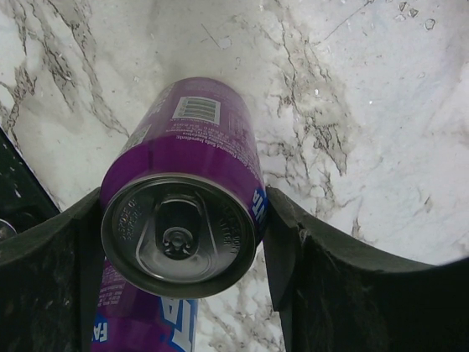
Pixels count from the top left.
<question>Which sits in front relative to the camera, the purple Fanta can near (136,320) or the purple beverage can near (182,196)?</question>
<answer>The purple beverage can, by the look of it.</answer>
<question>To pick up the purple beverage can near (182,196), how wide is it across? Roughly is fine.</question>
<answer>Somewhere near 6 cm.</answer>
